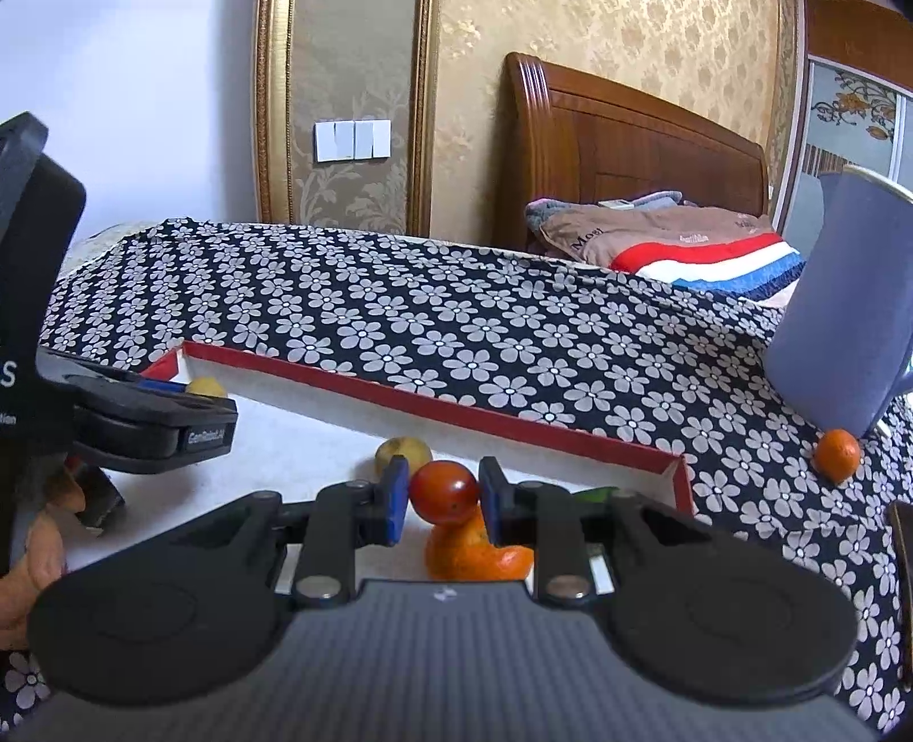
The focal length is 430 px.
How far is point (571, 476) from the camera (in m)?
0.216
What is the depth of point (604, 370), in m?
0.323
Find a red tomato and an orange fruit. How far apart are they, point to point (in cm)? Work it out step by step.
Red tomato: pixel (442, 488), depth ≈ 13.1 cm
Orange fruit: pixel (457, 552), depth ≈ 15.5 cm
Difference across the image ≈ 3.5 cm
Depth difference = 15.5 - 13.1 = 2.4 cm
Straight-line distance = √(difference across the image² + depth difference²) = √(3.5² + 2.4²) = 4.2 cm
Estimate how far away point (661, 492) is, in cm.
19.8
